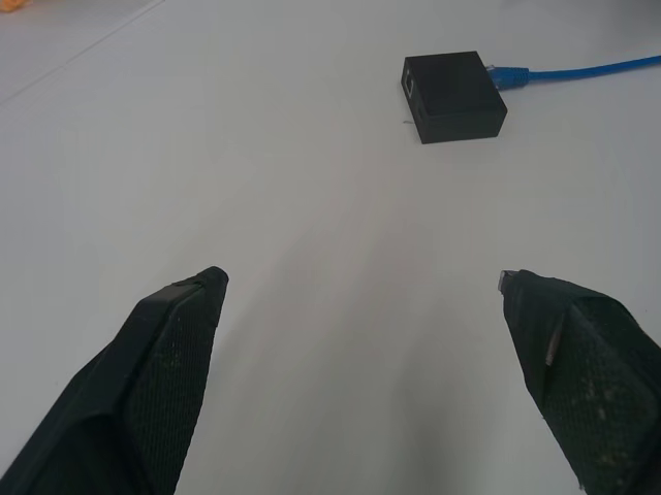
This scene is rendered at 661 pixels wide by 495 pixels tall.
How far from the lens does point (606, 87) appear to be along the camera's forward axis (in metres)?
0.24

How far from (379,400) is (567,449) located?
8.1 cm

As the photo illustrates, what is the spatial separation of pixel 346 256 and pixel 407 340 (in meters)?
0.05

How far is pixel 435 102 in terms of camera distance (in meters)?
0.21

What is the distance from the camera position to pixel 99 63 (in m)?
0.28

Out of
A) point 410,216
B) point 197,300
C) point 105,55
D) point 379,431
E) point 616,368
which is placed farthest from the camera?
point 105,55

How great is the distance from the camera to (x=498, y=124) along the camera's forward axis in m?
0.22

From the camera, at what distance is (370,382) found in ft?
0.50

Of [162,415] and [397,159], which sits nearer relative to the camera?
[162,415]

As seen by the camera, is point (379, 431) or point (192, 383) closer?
point (192, 383)

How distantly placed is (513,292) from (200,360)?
0.234 ft

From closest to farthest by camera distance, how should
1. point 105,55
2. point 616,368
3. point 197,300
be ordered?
point 616,368 → point 197,300 → point 105,55

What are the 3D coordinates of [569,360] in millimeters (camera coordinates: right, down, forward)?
(42, 20, 72)

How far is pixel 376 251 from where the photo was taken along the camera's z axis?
0.19 meters

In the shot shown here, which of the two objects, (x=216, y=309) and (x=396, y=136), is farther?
(x=396, y=136)

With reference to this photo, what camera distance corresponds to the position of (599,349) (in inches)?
2.54

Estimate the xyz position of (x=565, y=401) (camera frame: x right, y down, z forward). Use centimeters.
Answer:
(4.3, 2.8, 7.3)

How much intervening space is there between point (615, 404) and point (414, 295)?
11.2 centimetres

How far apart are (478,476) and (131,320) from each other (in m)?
0.12

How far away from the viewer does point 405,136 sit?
22.7 centimetres

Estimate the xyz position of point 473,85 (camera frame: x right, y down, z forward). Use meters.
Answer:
(0.078, -0.090, 0.221)

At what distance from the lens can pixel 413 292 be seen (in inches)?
6.84

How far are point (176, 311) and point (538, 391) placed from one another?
7.3 cm
